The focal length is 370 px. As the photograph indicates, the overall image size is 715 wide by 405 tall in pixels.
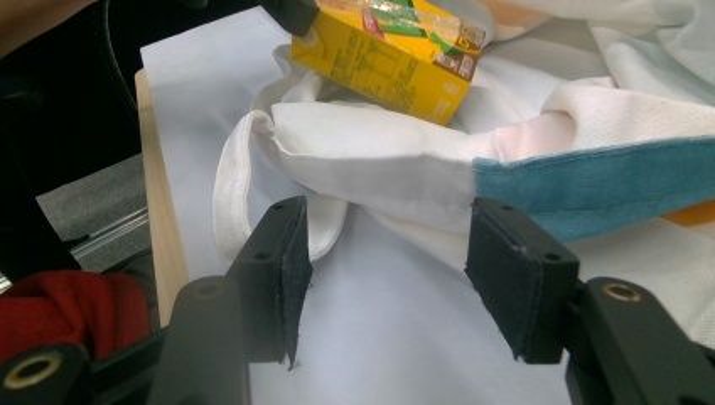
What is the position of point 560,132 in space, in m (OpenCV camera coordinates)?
(0.097, -0.033, 0.173)

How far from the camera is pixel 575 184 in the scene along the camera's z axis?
0.125m

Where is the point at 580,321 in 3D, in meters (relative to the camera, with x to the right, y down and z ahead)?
(0.041, 0.022, 0.067)

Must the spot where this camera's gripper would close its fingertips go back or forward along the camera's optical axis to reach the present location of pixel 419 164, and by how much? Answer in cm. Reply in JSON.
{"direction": "forward", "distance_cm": 3.2}

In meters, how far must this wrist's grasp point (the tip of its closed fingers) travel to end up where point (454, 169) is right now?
0.042

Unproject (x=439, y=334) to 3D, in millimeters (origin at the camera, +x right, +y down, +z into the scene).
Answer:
(35, 56, 153)

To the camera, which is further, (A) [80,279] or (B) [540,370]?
(A) [80,279]

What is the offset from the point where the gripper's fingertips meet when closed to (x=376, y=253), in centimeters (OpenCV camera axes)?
(0.1, 2.0, 7.4)

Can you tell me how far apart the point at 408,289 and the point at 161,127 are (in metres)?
0.277

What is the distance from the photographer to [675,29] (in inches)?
7.41

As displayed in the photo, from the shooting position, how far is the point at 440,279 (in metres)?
0.170

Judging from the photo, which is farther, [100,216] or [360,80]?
[100,216]

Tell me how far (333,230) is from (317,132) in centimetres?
5.1

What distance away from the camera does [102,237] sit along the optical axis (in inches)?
49.96

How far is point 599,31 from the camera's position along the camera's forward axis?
230mm

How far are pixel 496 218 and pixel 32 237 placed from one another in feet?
1.735

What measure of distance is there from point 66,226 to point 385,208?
1.616 meters

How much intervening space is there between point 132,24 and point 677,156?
47.07 inches

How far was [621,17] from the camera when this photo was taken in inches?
8.34

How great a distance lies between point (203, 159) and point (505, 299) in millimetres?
252

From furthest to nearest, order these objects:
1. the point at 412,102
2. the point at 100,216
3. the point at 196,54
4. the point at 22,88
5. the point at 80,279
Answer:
the point at 100,216 → the point at 196,54 → the point at 22,88 → the point at 80,279 → the point at 412,102

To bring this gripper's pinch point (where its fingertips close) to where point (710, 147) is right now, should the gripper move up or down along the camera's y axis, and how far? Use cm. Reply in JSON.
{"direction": "up", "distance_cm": 2.3}

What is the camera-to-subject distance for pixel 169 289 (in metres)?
0.210

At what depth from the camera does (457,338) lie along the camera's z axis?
151 mm

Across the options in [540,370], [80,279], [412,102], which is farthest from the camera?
[80,279]

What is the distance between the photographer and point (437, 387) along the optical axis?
0.140 m

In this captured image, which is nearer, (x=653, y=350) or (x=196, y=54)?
(x=653, y=350)
